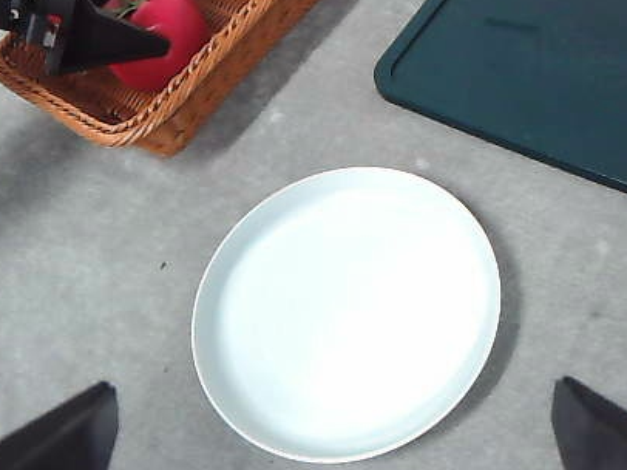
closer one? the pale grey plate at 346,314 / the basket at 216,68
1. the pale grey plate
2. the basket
1. the pale grey plate
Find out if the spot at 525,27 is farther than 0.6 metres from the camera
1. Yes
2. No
2. No
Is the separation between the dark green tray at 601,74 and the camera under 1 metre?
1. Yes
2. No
1. Yes
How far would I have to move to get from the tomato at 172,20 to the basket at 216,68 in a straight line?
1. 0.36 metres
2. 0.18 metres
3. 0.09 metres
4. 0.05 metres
4. 0.05 metres
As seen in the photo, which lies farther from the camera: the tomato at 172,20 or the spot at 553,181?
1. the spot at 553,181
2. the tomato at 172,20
2. the tomato at 172,20
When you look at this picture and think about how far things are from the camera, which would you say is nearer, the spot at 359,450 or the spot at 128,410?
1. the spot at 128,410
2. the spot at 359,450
2. the spot at 359,450
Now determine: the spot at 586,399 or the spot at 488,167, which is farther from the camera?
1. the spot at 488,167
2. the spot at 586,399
1. the spot at 488,167
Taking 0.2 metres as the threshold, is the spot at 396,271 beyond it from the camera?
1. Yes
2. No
1. Yes
